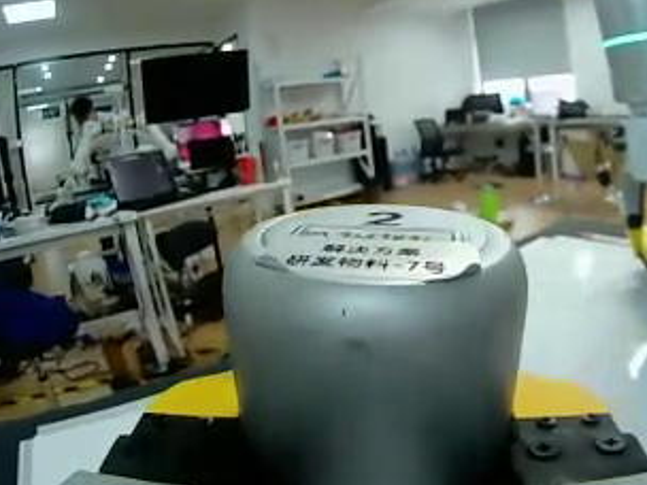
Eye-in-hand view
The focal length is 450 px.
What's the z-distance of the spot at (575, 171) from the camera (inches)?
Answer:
About 167.1 in.
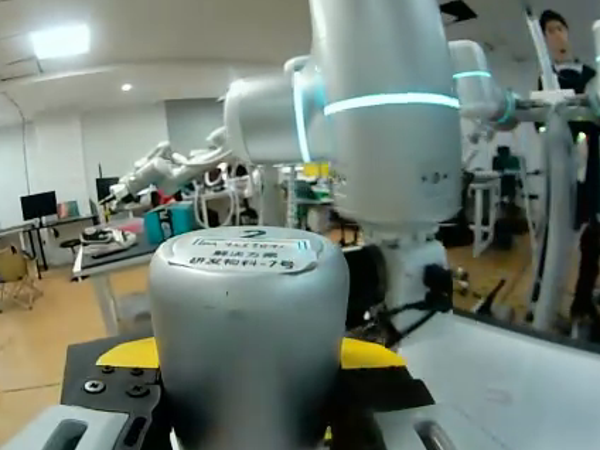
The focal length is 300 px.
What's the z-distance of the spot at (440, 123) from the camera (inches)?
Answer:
About 6.3 in.
